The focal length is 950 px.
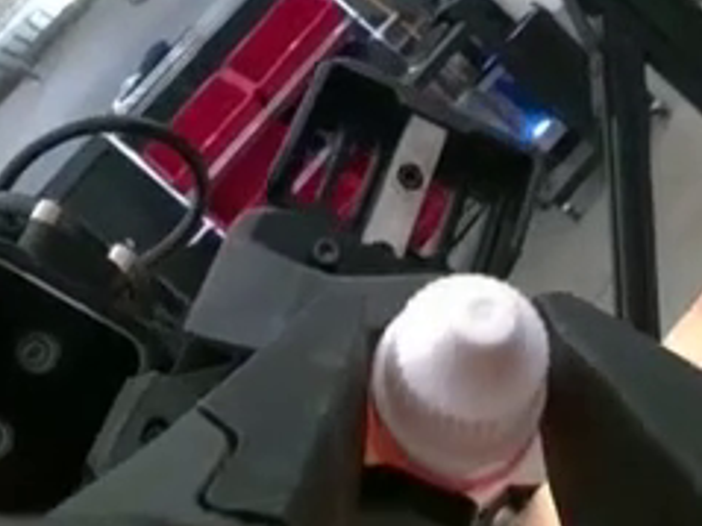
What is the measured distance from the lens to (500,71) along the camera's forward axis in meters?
4.43

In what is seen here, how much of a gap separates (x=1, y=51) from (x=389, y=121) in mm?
4774

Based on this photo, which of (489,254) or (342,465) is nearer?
(342,465)

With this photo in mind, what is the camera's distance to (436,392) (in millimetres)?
96

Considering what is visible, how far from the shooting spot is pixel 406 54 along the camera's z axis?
458.0cm

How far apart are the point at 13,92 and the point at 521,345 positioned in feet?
16.34

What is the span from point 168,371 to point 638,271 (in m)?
0.41

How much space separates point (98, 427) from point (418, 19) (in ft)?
14.93

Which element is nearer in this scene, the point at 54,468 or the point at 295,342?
the point at 295,342

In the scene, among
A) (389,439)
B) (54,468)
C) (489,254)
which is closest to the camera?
(389,439)

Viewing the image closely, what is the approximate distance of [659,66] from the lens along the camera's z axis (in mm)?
539

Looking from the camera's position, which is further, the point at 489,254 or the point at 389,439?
the point at 489,254

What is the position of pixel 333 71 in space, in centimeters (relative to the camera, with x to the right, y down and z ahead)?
(-0.4, -4.4, 21.8)

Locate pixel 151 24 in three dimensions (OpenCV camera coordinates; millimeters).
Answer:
(-992, -1189, 4673)

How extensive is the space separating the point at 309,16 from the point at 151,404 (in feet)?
15.05

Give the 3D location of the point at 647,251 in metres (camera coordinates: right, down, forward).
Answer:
(0.172, -0.007, 0.550)

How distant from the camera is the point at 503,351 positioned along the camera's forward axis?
95 millimetres

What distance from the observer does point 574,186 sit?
4319 mm

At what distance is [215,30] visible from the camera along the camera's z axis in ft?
15.17

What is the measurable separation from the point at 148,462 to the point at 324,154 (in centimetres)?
16.0

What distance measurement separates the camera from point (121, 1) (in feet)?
15.32

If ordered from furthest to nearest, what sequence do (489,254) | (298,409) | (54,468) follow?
1. (489,254)
2. (54,468)
3. (298,409)

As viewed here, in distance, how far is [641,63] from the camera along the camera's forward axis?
1.768ft
